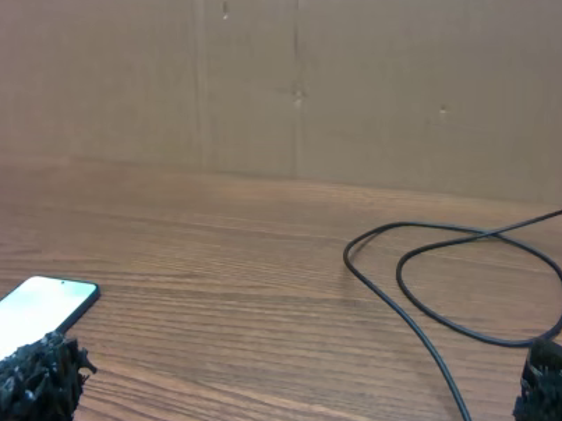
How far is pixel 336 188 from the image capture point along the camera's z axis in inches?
24.49

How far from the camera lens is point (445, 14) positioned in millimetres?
513

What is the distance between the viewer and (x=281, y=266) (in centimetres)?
45.7

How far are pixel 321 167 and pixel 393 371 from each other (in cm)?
35.4

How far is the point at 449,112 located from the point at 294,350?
368 millimetres

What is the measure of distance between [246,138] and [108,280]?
0.293 meters

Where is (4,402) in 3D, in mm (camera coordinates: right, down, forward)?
(-44, 30, 75)

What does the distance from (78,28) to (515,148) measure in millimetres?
626

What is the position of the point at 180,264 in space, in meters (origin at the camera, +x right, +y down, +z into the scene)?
(-0.100, 0.054, 0.464)

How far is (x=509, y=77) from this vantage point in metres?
0.519

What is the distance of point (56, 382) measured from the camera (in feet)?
0.292

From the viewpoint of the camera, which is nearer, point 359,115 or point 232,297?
point 232,297

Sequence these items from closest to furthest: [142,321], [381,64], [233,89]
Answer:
[142,321]
[381,64]
[233,89]

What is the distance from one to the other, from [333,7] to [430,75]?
0.479ft

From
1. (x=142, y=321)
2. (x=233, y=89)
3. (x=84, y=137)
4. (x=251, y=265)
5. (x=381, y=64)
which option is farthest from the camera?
(x=84, y=137)

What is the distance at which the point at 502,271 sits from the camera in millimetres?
437

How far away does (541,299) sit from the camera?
1.300 ft

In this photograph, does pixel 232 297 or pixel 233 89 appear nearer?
pixel 232 297

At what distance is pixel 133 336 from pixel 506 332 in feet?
0.994

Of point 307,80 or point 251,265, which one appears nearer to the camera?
point 251,265

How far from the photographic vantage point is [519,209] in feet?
1.815

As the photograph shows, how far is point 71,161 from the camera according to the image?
0.739 m

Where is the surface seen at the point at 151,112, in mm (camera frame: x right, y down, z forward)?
(-192, -147, 680)
